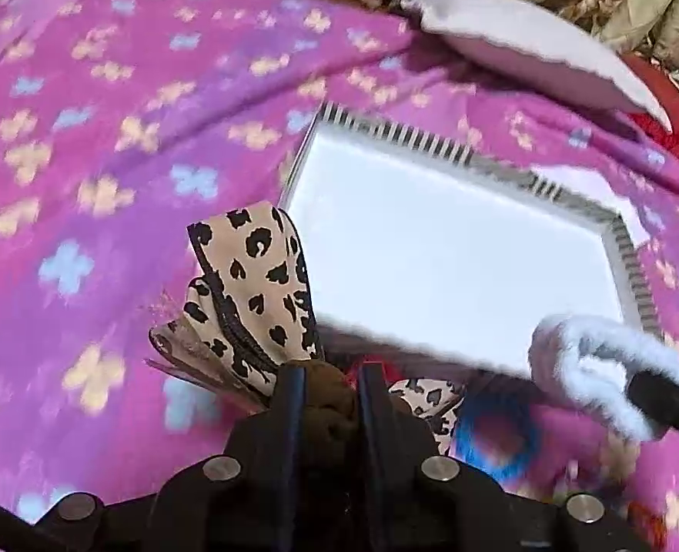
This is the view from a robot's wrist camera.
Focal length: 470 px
From the lens, the spot at pixel <446, 219> is about 40 cm away.
In this image, the depth of the spot at pixel <205, 209> is roughly 34 cm.
Checking the spot at pixel <361, 68> against the spot at pixel <201, 343>, the one with less depth is the spot at pixel <201, 343>.
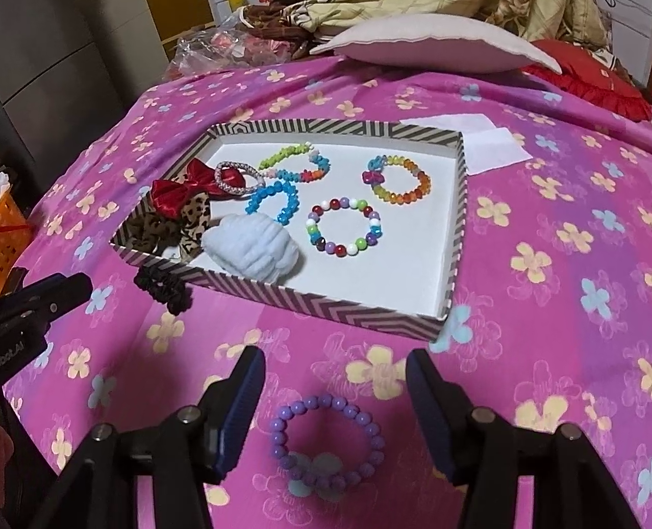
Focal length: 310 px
From the lens, the spot at pixel <453, 231> is about 23 cm away.
In this image, the depth of the spot at pixel <507, 299> is roughly 21 cm.
Checking the spot at pixel <229, 402> against the spot at pixel <596, 213>, the one with less depth is the spot at pixel <229, 402>.
